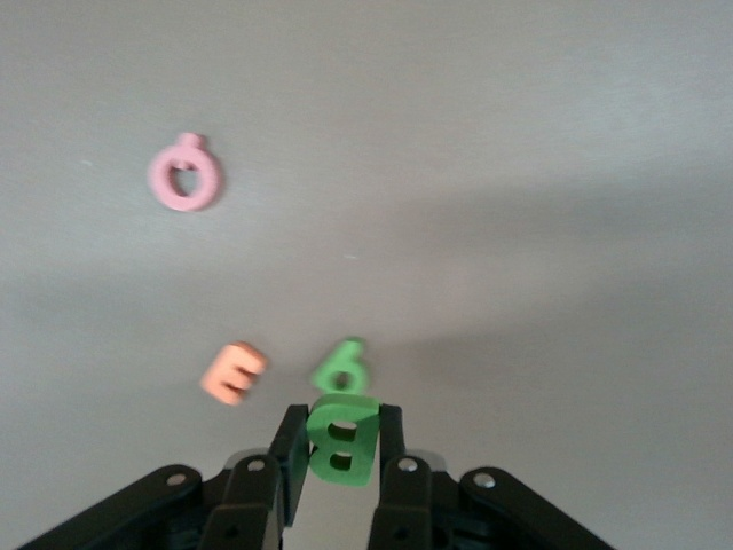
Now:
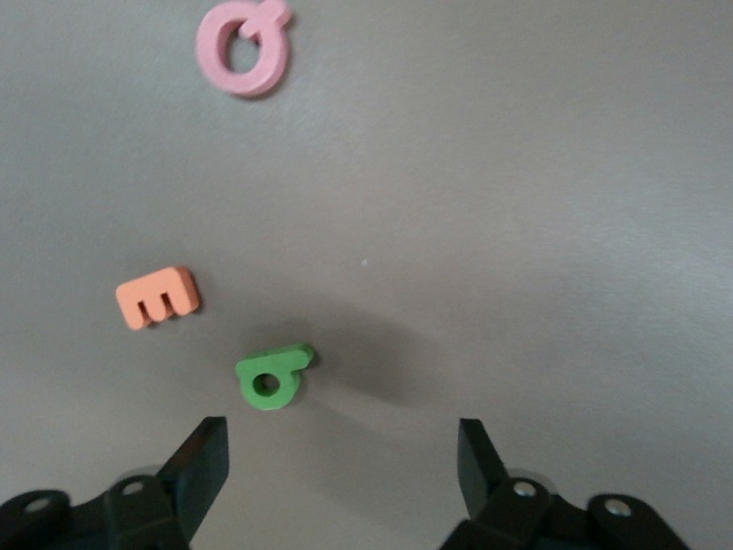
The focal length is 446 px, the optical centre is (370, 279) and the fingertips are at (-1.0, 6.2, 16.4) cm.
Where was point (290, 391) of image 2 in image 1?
[361, 374]
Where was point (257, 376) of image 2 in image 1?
[332, 379]
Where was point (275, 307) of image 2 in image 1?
[314, 326]
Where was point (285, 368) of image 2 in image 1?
[347, 360]
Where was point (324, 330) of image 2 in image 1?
[356, 319]
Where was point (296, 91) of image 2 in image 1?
[235, 181]
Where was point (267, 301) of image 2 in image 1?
[306, 326]
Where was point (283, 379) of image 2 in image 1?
[352, 369]
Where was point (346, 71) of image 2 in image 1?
[258, 147]
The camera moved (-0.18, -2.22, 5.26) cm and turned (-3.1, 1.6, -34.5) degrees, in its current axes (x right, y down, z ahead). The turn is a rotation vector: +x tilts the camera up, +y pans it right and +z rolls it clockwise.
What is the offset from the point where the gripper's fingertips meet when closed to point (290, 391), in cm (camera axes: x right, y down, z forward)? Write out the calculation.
In image 1: (361, 374)
Lens distortion: small
Corrected for the turn = (361, 374) rotated by (3.1, -1.6, 34.5) degrees = (305, 325)
Shift in y = 325 - 391 = -66 px
Pixels from centre = 325 - 279 = 46 px
Depth = (focal length * move down - pixels from centre * move ahead) / shift = (446 * (-2.22) - 46 * 5.26) / (-66) = (-990.12 - 241.96) / (-66) = -1232.08 / (-66) = 18.7 cm
Right of the camera = (x - centre x) * depth / focal length = (290 - 370) * 18.7 / 446 = -3.4 cm
Down from the camera = (y - centre y) * depth / focal length = (391 - 279) * 18.7 / 446 = 4.7 cm
Offset = (right, down, depth) - fingertips = (-3.4, 4.7, 18.7) - (-1.0, 6.2, 16.4) = (-2.4, -1.5, 2.3) cm
Is that point where the fingertips would close? no
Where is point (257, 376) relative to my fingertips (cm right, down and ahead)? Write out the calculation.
In image 1: (332, 379)
Lens distortion: small
Corrected for the turn = (332, 379) rotated by (3.1, -1.6, 34.5) degrees = (278, 313)
Shift in y = 313 - 376 = -63 px
Pixels from centre = 313 - 279 = 34 px
Depth = (focal length * move down - pixels from centre * move ahead) / shift = (446 * (-2.22) - 34 * 5.26) / (-63) = (-990.12 - 178.84) / (-63) = -1168.96 / (-63) = 18.6 cm
Right of the camera = (x - centre x) * depth / focal length = (257 - 370) * 18.6 / 446 = -4.7 cm
Down from the camera = (y - centre y) * depth / focal length = (376 - 279) * 18.6 / 446 = 4.0 cm
Offset = (right, down, depth) - fingertips = (-4.7, 4.0, 18.6) - (-1.0, 6.2, 16.4) = (-3.7, -2.2, 2.2) cm
Is that point where the fingertips would close? no
